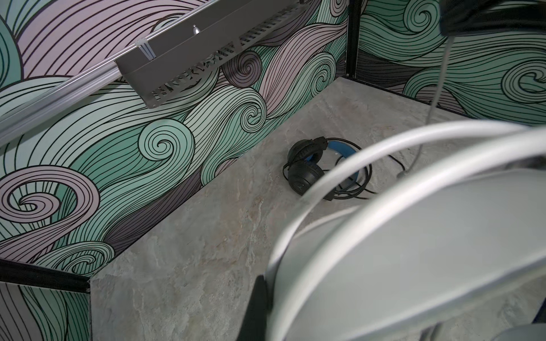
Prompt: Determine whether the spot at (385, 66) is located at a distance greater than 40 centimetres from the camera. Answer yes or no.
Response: Yes

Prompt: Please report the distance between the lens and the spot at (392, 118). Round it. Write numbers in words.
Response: Sixty-two centimetres

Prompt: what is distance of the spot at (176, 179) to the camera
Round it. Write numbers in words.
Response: Sixty-three centimetres

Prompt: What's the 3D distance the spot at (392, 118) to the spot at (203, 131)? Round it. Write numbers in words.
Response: Sixty-one centimetres

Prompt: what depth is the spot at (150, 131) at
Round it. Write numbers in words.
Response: Fifty-one centimetres

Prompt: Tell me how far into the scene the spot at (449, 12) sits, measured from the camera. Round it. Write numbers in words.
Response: Twelve centimetres

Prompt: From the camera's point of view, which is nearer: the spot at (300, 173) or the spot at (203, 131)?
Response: The spot at (300, 173)

